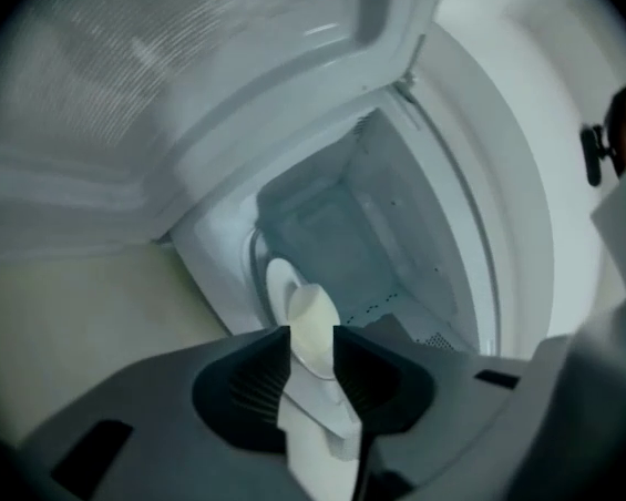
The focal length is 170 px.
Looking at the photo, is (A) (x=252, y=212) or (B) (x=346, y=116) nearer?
(B) (x=346, y=116)

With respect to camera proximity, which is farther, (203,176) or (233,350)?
(203,176)

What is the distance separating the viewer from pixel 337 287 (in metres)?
0.376

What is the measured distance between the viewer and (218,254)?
0.426 ft

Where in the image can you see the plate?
[296, 305]

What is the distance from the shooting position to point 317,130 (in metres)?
0.099

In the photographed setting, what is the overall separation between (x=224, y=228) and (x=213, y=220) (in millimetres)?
25

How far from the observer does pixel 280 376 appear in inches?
3.74

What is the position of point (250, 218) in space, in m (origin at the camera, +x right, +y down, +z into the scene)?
(-0.084, -0.042, 0.216)

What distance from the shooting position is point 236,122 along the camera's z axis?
0.066 metres

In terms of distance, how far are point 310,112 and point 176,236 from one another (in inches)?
5.28

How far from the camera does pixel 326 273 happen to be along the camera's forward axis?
14.66 inches

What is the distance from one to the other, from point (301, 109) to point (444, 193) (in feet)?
0.382

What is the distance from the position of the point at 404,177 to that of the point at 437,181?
3.3 centimetres

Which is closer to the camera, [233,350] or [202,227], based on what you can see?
[233,350]

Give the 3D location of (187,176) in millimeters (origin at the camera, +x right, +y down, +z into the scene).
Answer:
(-72, -41, 78)

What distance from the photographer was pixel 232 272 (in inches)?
5.30

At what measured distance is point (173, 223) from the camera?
102mm
